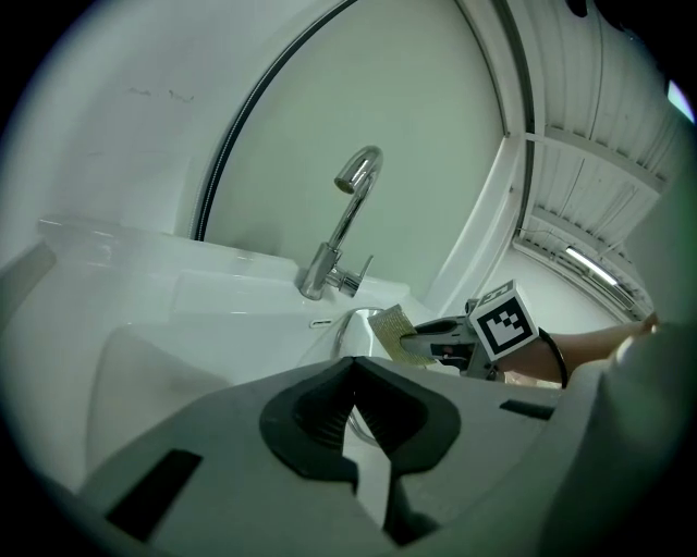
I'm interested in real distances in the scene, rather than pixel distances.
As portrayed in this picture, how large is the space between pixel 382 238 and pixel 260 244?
475mm

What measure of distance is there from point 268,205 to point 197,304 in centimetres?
29.4

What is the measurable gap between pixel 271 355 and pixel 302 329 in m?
0.07

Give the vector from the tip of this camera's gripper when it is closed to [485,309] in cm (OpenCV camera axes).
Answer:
(14.6, -1.6, 4.5)

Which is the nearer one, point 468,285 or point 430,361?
point 430,361

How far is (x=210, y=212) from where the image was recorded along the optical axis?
29.6cm

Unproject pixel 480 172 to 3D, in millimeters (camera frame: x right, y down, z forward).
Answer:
(1079, -864, 1009)

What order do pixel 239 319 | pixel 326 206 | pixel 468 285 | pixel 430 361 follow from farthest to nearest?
pixel 468 285, pixel 326 206, pixel 430 361, pixel 239 319

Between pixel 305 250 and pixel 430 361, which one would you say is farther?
pixel 305 250

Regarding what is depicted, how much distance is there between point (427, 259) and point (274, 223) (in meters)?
0.99

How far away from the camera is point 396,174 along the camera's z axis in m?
0.56

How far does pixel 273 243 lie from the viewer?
0.42 metres

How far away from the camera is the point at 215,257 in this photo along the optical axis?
0.730ft

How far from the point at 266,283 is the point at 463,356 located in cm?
33.3

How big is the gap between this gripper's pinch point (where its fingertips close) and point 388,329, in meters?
0.18

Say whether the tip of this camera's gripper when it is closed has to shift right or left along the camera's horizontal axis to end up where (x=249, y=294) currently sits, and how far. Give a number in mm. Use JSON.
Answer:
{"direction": "left", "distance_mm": 166}

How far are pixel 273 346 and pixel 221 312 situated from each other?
0.334 ft

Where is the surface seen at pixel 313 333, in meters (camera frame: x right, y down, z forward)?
(-0.068, 0.105, 0.293)

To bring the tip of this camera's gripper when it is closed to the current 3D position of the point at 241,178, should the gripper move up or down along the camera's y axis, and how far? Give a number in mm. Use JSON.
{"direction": "up", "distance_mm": 276}

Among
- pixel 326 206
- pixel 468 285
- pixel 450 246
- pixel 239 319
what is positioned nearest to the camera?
pixel 239 319

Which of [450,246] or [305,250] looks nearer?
[305,250]

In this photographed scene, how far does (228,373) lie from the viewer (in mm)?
197

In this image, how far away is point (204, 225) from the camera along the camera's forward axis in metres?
0.30

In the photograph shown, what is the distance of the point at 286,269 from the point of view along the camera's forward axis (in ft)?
1.03

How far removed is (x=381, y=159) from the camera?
0.19 metres

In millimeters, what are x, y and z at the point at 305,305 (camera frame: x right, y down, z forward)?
(-81, 52, 294)

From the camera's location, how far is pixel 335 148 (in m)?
0.39
